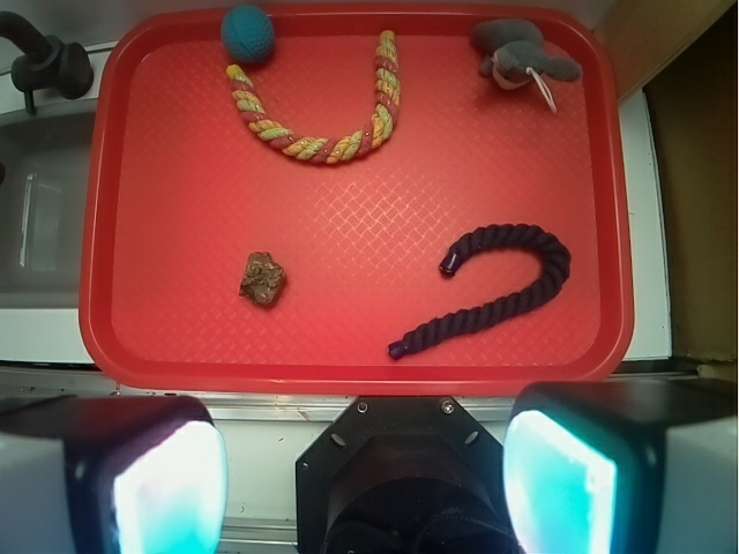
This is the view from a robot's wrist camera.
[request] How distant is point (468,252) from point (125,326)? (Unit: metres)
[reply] 0.275
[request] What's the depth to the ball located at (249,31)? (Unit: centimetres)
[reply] 28.8
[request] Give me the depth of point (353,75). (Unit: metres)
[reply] 0.308
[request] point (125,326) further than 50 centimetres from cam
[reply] no
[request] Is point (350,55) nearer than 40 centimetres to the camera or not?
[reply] yes
